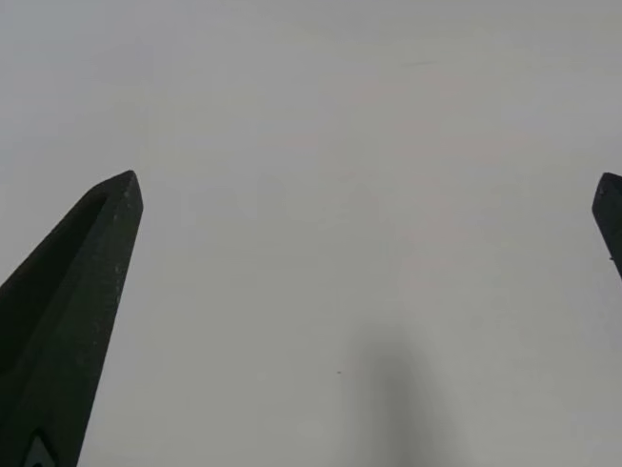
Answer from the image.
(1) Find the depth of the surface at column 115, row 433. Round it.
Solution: 7 inches.
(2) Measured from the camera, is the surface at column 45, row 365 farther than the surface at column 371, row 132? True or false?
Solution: False.
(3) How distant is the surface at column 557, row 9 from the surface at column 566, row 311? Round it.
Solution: 8 inches.
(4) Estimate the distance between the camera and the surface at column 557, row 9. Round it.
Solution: 13 inches.
